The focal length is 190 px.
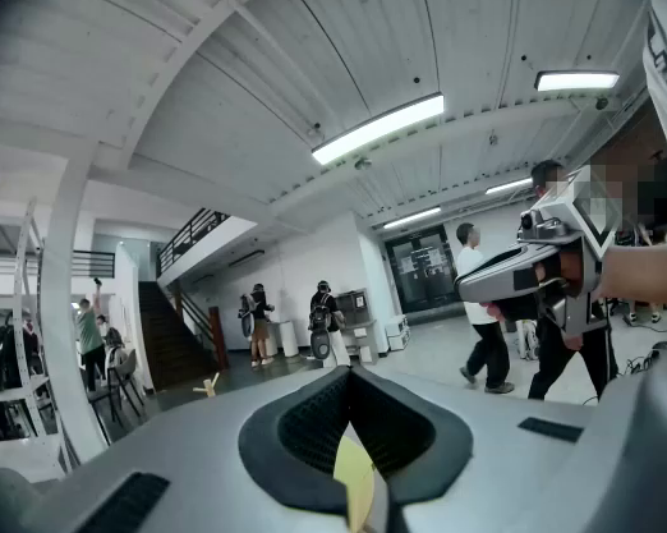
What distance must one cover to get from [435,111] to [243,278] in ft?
16.740

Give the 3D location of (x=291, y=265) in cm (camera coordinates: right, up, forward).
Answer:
(-92.2, 3.0, 424.7)

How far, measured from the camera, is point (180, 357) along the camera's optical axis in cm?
324.7

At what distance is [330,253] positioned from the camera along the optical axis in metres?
3.897

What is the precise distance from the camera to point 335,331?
9.599 ft

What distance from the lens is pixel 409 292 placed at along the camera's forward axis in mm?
5572

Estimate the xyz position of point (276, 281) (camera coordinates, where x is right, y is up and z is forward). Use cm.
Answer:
(-132.0, -35.2, 439.5)

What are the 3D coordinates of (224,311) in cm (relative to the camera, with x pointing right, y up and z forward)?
(-318.7, -128.2, 517.8)

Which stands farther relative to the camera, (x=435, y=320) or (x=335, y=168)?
(x=435, y=320)

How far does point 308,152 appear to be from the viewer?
2.061m

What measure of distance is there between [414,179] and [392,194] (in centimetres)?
52.8

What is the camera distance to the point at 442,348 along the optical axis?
2.808 m

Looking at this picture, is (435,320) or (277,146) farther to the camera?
(435,320)

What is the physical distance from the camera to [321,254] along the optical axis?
3.973 meters

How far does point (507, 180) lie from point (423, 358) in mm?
3997

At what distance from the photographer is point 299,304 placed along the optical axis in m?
4.097

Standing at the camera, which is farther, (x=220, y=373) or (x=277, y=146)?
(x=220, y=373)

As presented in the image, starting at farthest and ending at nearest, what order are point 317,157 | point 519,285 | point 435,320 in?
point 435,320
point 317,157
point 519,285

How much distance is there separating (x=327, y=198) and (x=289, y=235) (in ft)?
4.896

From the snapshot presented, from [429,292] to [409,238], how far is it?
5.760 ft

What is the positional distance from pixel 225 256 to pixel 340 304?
3.225m

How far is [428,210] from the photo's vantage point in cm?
346.4

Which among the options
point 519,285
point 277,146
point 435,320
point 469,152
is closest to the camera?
point 519,285
